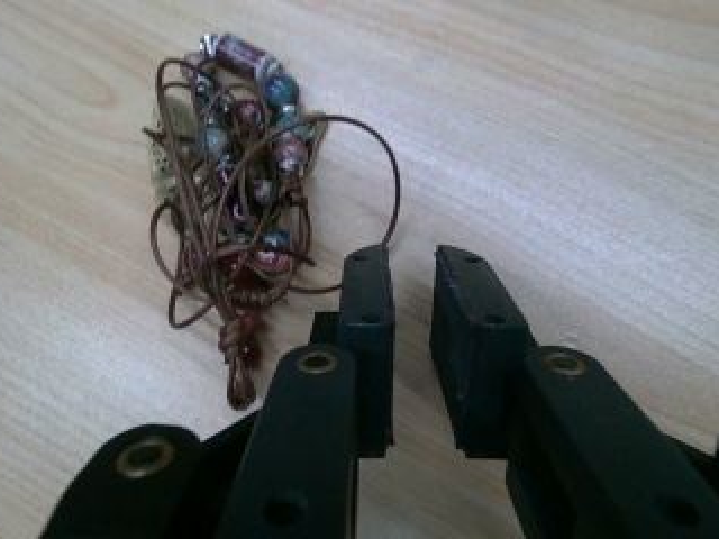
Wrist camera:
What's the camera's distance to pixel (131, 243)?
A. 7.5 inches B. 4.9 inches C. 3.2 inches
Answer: B.
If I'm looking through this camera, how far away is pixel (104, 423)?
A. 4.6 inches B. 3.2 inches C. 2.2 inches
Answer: A.
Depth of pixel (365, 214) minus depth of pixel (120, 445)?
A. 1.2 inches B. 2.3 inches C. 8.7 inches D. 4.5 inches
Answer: B.
